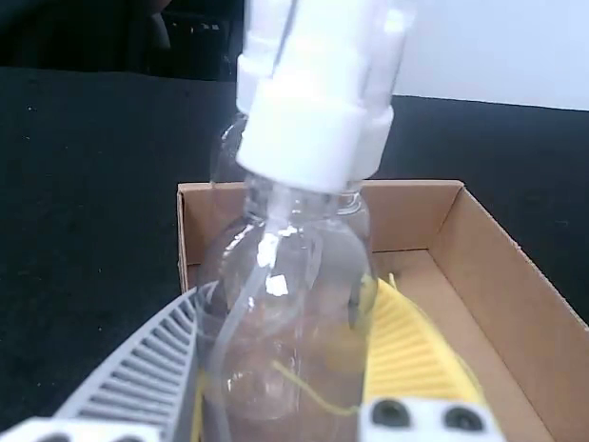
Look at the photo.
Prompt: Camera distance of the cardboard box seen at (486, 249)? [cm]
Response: 23.0

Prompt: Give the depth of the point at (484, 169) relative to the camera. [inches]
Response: 15.4

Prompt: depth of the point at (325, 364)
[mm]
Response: 95

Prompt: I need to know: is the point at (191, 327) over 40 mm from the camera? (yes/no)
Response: Yes.

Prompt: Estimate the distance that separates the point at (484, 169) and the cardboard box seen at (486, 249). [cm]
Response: 18.6

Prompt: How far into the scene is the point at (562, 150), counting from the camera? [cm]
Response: 44.9

